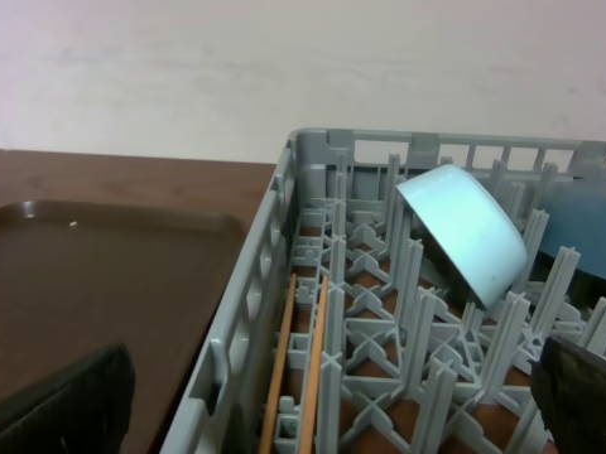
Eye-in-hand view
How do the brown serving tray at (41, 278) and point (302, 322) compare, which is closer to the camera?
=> Point (302, 322).
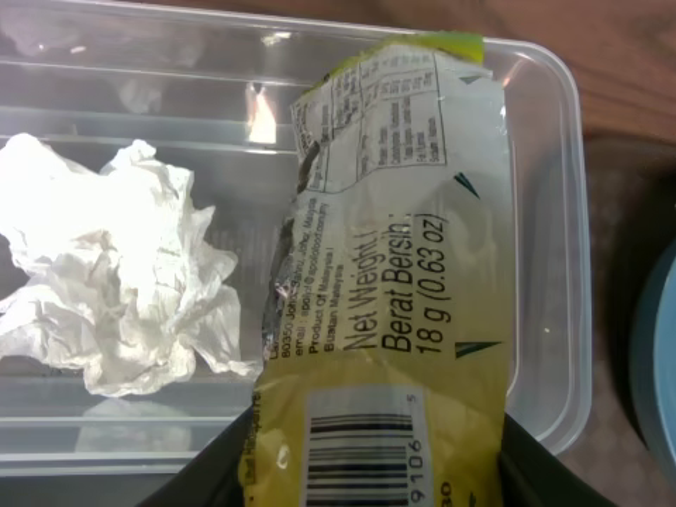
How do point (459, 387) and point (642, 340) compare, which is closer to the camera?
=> Point (459, 387).
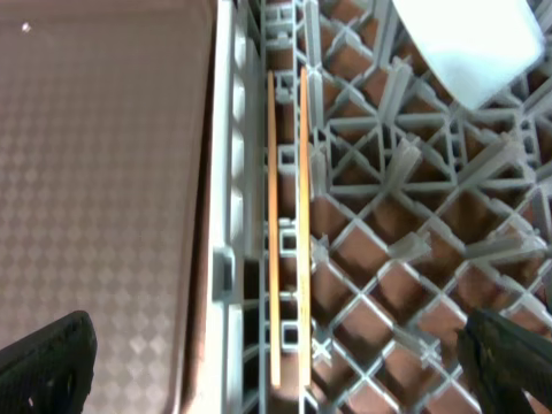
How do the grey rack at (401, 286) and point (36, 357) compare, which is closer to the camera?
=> Point (36, 357).
